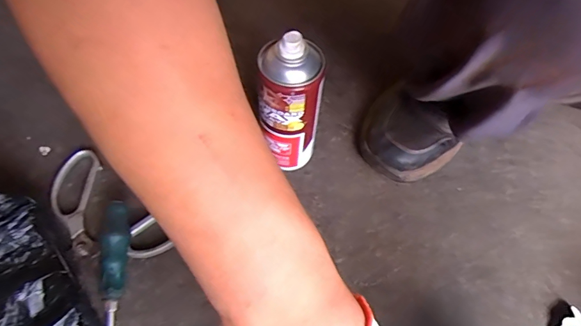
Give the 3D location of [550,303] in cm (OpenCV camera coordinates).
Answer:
(27.2, 14.7, 42.8)

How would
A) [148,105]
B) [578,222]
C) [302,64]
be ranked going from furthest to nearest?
[578,222], [302,64], [148,105]

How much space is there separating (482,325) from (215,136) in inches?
14.32

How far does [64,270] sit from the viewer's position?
418 mm

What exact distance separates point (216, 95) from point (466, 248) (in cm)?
36.9

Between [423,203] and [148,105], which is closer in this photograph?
[148,105]

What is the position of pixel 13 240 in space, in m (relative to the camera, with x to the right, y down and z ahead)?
(-0.285, 0.079, 0.421)

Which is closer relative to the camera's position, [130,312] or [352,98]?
[130,312]

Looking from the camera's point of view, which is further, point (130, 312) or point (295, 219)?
point (130, 312)

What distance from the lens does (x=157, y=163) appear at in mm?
190

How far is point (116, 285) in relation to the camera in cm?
39.9

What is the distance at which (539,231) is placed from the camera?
1.545 ft

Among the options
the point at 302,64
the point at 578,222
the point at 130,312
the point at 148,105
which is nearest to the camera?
the point at 148,105

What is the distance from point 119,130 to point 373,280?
12.82 inches

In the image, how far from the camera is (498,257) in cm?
45.0

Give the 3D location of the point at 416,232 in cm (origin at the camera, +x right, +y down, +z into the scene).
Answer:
(14.2, 7.9, 46.2)

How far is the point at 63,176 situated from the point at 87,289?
15.2 cm

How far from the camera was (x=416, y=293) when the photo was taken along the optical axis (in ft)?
1.411

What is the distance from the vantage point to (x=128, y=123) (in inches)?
7.41

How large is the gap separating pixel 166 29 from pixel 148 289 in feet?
1.027

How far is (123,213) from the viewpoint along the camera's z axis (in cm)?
43.1

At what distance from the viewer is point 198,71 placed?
20.1 cm

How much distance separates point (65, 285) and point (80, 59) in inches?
12.24
